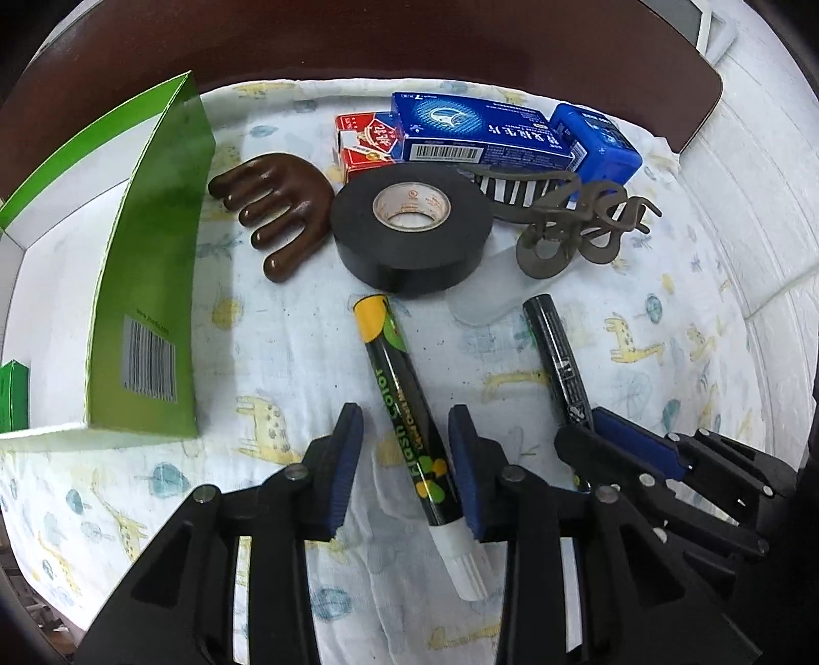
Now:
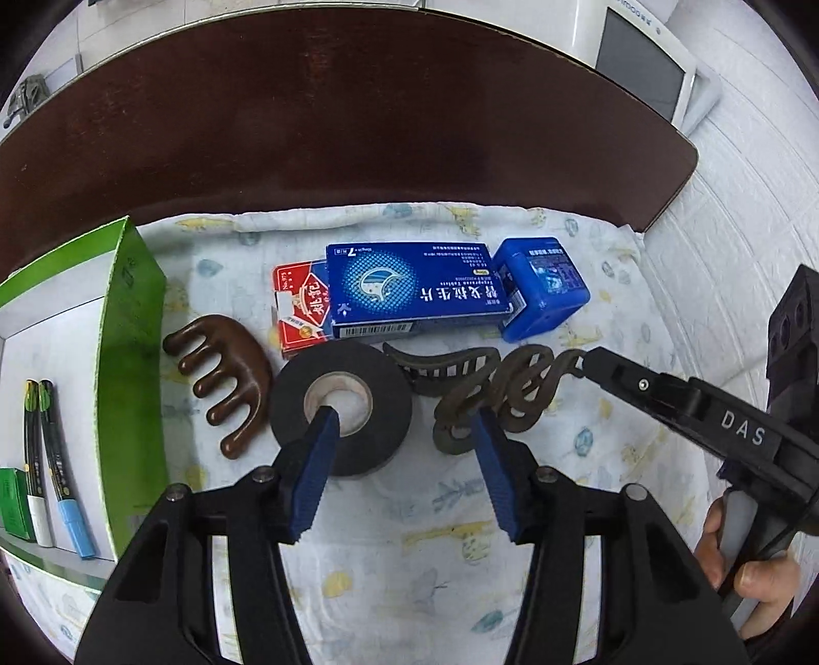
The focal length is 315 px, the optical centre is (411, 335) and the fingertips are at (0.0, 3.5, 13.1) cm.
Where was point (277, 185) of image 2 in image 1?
[338, 58]
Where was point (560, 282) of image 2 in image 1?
[614, 139]
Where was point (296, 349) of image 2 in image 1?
[362, 169]
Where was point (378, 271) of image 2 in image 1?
[445, 109]
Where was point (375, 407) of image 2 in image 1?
[453, 208]
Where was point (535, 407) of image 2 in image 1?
[622, 227]
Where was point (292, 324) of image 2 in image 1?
[358, 150]
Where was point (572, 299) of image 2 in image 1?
[627, 157]
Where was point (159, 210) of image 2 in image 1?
[217, 84]
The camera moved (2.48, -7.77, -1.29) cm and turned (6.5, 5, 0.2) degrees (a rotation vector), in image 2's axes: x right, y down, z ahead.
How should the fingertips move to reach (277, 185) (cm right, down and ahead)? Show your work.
Same point in image 1: (338, 58)
Lens distortion: too large to triangulate
Estimated depth: about 18.3 cm
Right of the camera: about -9.2 cm
Down from the camera: about -10.2 cm
Offset = (right, down, depth) - fingertips = (-9.2, -10.2, 18.3) - (0.0, 3.5, 13.1) = (-9.2, -13.7, 5.2) cm
Is that point where the fingertips would close? no
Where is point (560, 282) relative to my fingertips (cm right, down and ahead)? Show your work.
Same point in image 1: (614, 139)
Lens distortion: too large to triangulate
Estimated depth: about 18.2 cm
Right of the camera: about 9.4 cm
Down from the camera: about -3.3 cm
Offset = (right, down, depth) - fingertips = (9.4, -3.3, 18.2) - (0.0, 3.5, 13.1) = (9.4, -6.8, 5.1) cm
Is that point where the fingertips would close? no
